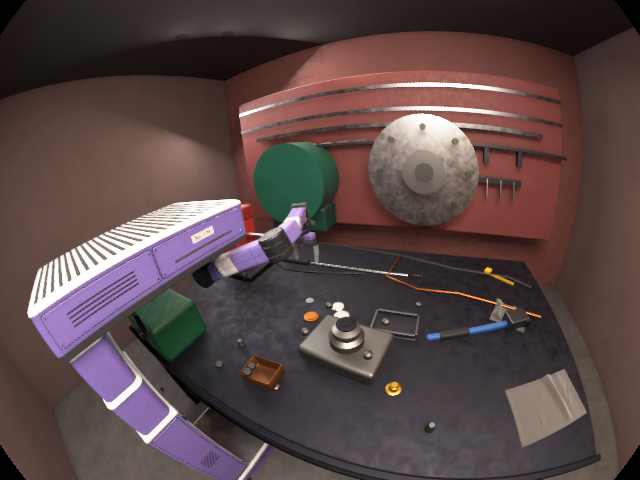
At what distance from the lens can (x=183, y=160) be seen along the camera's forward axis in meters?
2.441

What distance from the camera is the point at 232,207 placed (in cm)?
73.0

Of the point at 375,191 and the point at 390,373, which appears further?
the point at 375,191

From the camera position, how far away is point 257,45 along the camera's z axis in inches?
72.01

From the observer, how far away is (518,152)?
1375 millimetres

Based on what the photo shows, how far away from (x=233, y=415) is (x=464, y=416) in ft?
2.664

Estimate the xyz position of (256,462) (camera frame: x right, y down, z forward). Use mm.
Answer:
(-363, 1273, 829)

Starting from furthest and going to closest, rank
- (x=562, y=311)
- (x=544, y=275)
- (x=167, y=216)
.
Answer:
(x=544, y=275) > (x=562, y=311) > (x=167, y=216)

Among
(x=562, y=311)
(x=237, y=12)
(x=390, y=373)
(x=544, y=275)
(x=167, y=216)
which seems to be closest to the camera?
(x=167, y=216)

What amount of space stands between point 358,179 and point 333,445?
7.025ft

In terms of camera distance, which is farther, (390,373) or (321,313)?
(321,313)

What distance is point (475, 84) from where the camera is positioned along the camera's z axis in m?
1.355

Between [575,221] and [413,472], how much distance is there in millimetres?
3117

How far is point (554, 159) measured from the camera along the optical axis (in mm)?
1232

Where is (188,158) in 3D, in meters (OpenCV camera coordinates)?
(-1.709, -1.059, 2.506)

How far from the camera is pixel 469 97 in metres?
1.437

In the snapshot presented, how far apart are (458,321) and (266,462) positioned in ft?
4.687

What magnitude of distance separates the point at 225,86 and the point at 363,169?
2590 mm

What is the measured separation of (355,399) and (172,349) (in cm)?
85.0

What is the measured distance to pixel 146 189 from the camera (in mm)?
2034

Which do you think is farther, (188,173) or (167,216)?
(188,173)

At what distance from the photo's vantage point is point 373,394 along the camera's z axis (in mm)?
686

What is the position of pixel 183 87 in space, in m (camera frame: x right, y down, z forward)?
(-1.788, -1.998, 2.152)
